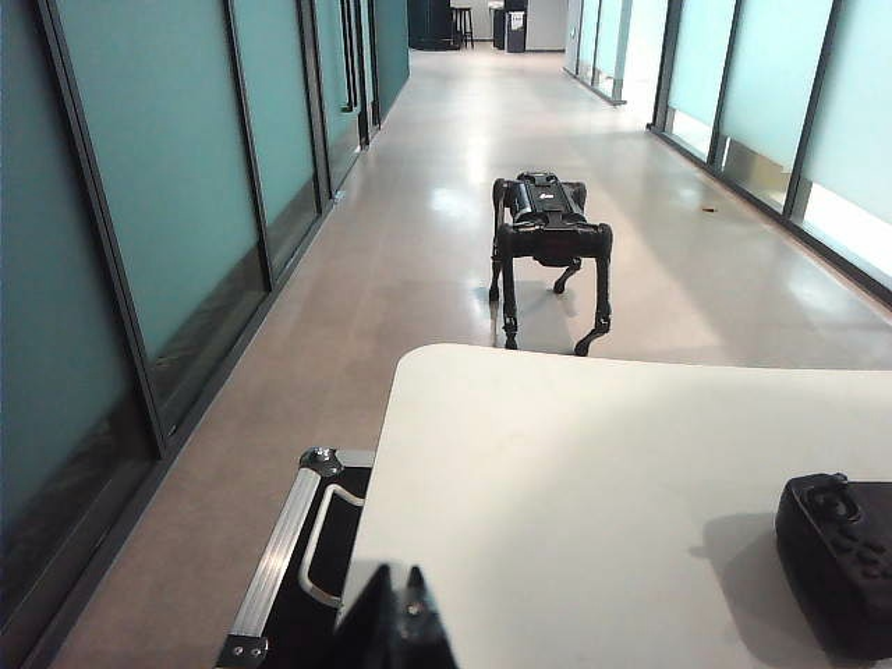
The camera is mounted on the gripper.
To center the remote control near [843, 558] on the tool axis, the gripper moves 21.5 cm right and 19.1 cm down.
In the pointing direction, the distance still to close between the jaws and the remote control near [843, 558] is 17.8 cm.
